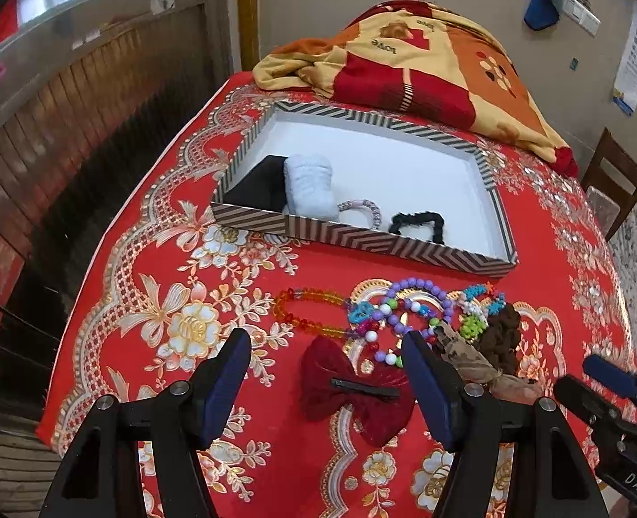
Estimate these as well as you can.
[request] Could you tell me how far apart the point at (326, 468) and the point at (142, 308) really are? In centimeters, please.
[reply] approx. 22.0 centimeters
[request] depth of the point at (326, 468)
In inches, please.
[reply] approx. 6.6 inches
